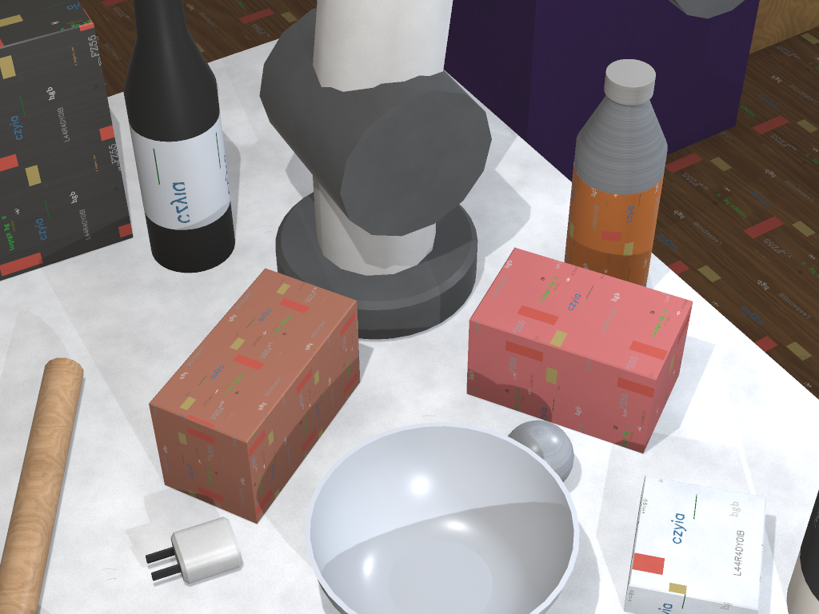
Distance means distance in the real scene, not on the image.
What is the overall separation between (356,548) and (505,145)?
0.41m

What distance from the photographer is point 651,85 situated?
0.85 m

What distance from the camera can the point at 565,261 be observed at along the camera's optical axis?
3.132 ft

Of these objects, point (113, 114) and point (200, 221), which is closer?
point (200, 221)

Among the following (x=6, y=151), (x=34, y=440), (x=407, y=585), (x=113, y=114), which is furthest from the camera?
(x=113, y=114)

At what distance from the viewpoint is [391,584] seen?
79.5 centimetres

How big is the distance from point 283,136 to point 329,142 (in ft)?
0.26

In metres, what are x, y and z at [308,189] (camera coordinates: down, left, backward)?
(-0.088, 0.076, -1.054)

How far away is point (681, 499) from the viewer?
81.0 cm

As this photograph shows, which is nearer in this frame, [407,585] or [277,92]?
[407,585]

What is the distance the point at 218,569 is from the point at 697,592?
0.27 meters

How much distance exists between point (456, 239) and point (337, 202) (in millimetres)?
126

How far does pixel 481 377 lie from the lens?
2.910 feet

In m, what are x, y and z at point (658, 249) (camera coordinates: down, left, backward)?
(-0.089, -0.382, -2.157)

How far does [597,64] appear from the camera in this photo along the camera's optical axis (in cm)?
208.5

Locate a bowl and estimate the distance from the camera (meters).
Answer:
[441,525], 0.822 meters

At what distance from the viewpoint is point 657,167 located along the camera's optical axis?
87.8 centimetres

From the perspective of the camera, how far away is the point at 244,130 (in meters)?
1.11
